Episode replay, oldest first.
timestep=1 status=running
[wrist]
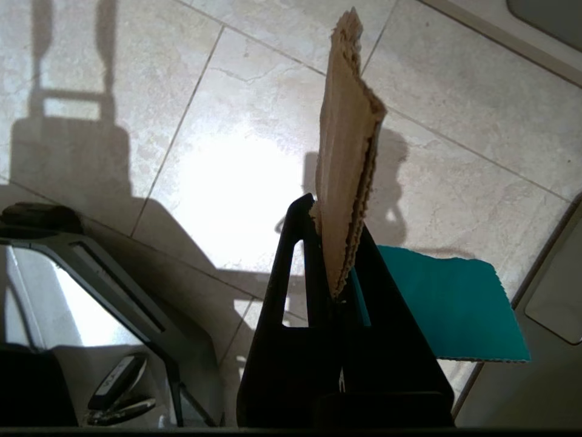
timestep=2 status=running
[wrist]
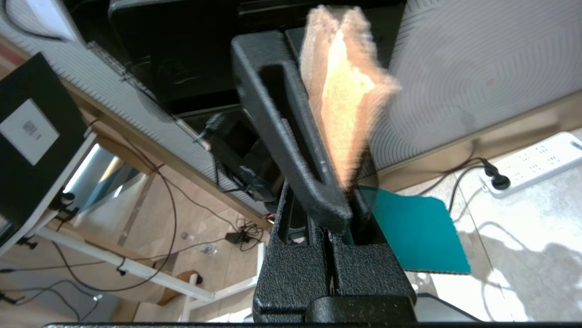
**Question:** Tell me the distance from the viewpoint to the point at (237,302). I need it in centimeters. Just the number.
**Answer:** 118.2

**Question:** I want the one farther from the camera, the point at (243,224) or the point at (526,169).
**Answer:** point at (243,224)

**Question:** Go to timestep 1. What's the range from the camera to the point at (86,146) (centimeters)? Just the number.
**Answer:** 55.4

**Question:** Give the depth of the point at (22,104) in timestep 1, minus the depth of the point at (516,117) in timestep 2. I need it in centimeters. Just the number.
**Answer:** -21.3

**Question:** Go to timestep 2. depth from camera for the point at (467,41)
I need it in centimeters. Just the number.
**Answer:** 63.1

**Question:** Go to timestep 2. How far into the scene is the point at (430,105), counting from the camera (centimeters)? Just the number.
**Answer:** 75.9

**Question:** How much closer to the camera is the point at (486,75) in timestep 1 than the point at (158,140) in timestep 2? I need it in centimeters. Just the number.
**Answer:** 33.0

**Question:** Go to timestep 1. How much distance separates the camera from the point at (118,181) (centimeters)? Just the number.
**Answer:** 56.1

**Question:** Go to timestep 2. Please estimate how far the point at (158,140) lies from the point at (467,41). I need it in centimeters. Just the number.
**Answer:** 83.1

